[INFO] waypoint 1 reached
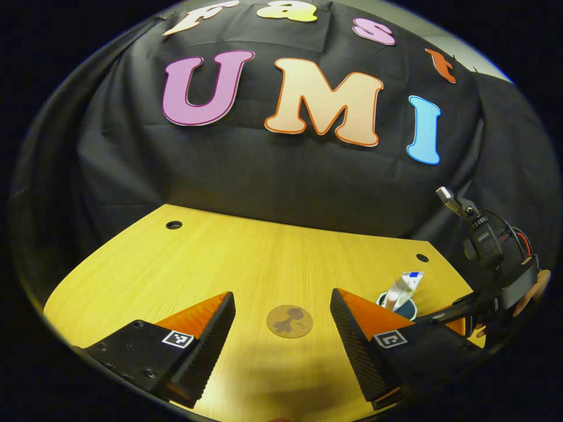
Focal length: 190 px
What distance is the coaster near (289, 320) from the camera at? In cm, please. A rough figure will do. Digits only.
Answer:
29
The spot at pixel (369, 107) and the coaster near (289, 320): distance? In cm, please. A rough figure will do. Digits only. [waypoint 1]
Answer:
68
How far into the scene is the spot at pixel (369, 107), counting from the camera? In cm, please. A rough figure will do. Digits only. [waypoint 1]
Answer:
47
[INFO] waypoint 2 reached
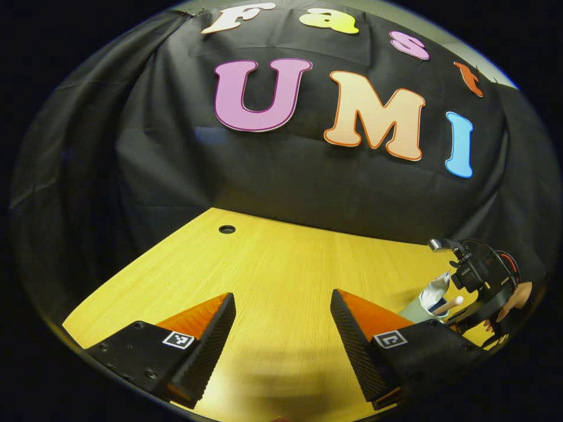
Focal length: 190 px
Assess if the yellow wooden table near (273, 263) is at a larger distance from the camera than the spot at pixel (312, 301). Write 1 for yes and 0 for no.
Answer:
1
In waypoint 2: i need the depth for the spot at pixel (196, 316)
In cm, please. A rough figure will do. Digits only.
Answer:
10
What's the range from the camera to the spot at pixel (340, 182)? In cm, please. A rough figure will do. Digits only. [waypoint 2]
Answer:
60
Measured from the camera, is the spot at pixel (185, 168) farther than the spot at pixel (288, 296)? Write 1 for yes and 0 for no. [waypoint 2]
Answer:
1
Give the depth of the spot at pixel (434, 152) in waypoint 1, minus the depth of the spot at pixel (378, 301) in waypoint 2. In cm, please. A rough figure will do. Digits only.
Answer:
17
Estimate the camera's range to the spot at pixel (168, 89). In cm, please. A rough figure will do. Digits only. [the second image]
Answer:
49
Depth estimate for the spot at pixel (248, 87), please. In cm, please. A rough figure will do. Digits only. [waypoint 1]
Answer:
45
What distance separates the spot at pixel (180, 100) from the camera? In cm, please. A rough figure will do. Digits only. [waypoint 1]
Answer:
45
